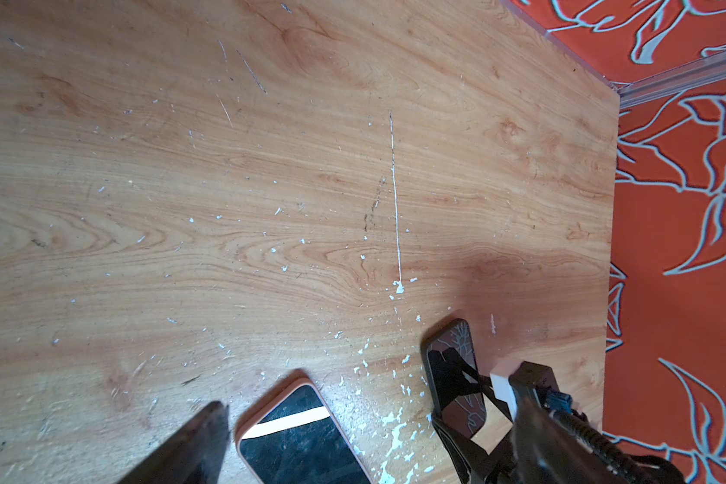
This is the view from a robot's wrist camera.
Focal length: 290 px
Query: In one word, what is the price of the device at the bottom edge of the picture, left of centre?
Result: Unknown
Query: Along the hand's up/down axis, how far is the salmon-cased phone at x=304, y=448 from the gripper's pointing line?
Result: down: 17.9 cm
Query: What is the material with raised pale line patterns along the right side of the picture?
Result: A patterned red-orange covering
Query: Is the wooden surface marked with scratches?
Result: Yes, the wooden surface has visible scratches.
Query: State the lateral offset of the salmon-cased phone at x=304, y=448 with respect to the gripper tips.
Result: left: 5.4 cm
